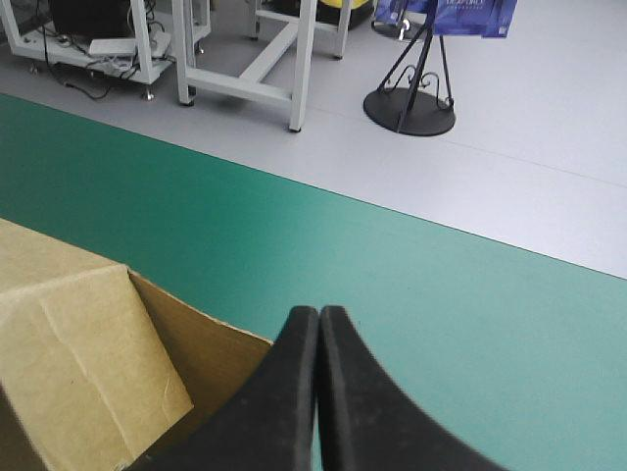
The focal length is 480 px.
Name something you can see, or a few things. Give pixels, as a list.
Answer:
- box (79, 335)

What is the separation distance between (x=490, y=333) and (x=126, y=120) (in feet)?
7.185

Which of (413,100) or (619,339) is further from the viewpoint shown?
(413,100)

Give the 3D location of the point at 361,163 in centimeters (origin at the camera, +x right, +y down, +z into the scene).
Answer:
(22.8, -23.2, 227.2)

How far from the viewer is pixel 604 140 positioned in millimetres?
2596

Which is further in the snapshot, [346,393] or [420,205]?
[420,205]

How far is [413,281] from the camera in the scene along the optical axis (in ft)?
2.015

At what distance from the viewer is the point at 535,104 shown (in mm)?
2862

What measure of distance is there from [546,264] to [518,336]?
145 mm

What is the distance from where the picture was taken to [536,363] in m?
0.542

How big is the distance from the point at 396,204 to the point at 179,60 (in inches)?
51.74

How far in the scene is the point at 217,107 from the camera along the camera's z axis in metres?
2.547

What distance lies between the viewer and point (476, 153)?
241.5cm

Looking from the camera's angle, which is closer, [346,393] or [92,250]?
[346,393]

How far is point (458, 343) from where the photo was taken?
0.549 metres

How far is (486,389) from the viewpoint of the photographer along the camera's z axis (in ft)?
1.674

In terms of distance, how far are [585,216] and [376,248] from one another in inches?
70.28

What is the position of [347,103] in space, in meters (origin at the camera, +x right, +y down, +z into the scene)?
(0.195, -0.613, 2.718)
